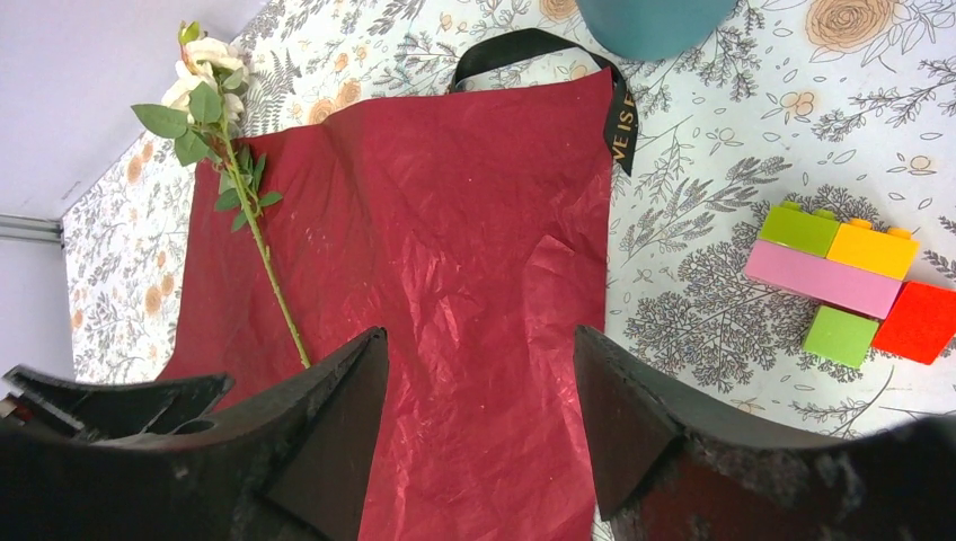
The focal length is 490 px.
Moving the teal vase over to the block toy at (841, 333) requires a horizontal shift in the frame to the right.
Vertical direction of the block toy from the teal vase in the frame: down
